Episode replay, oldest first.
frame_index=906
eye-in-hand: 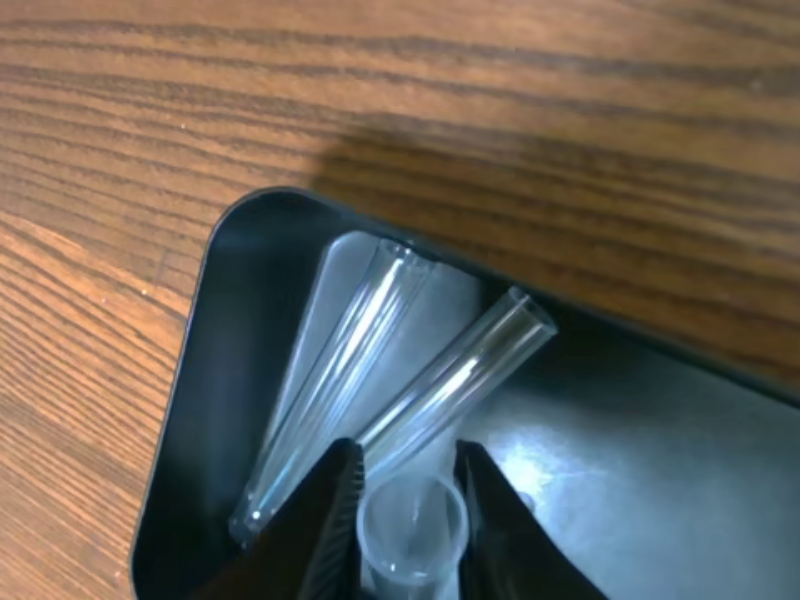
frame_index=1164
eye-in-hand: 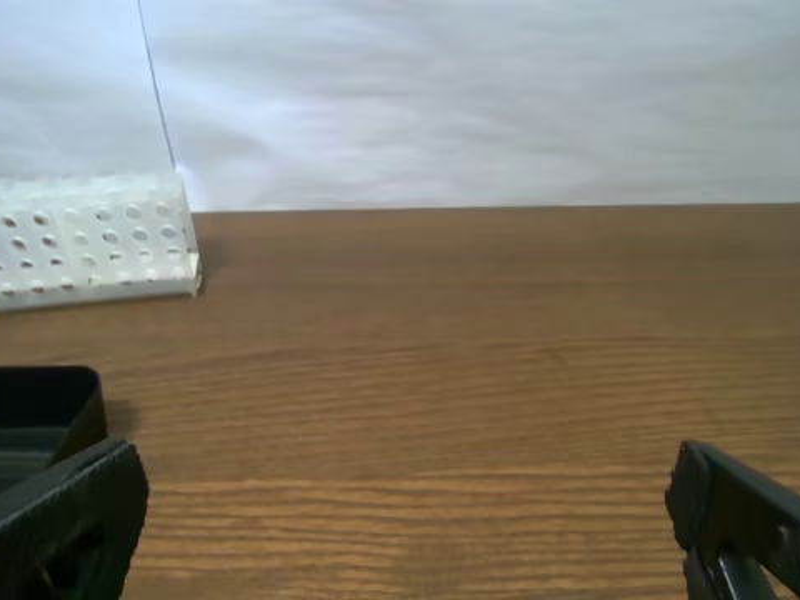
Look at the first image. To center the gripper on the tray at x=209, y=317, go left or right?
Left.
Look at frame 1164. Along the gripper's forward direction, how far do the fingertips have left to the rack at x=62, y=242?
0.323m.
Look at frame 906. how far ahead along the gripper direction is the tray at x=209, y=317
0.049m.
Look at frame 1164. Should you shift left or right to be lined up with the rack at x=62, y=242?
Left.
